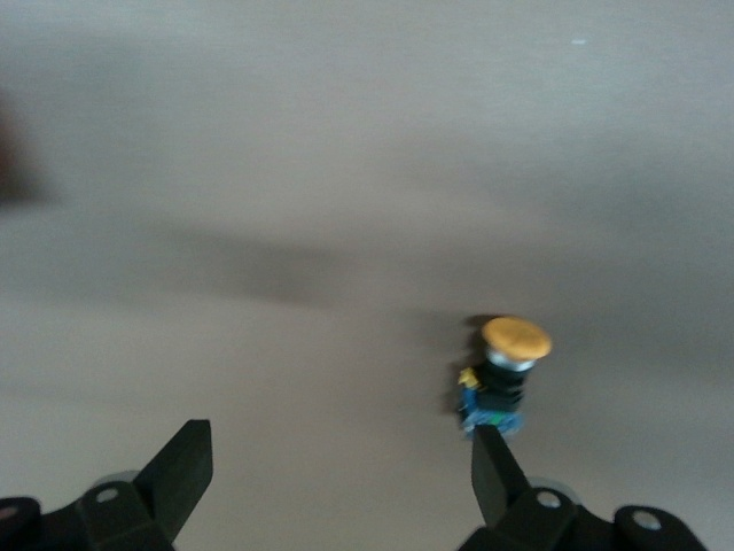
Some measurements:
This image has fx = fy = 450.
Question: Please tell me how far I should go up or down in the gripper frame to center on the button at <517, 339>. Answer in a sentence.
Answer: Offset is 1.8 cm up.

Question: What's the lateral misalignment of the button at <517, 339> relative to the jaws? Tell me briefly.
Answer: Estimate: 9.8 cm right.

Question: How far must I push the gripper forward so the fingertips line up with the button at <517, 339>? Tell me briefly.
Answer: Roughly 10.2 cm.

